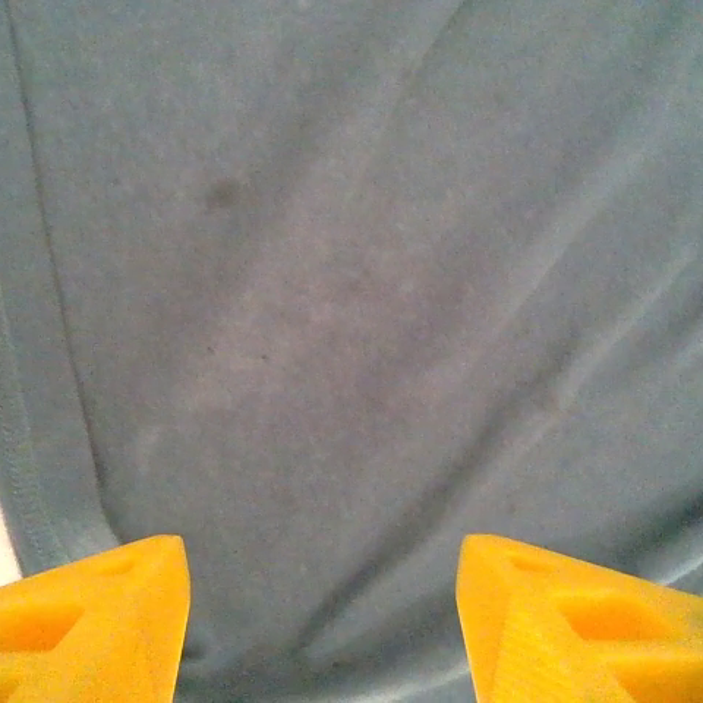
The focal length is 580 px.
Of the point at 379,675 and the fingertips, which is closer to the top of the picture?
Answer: the fingertips
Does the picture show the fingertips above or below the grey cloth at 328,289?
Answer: below
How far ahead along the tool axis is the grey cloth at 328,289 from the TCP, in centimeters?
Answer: 11.0 cm
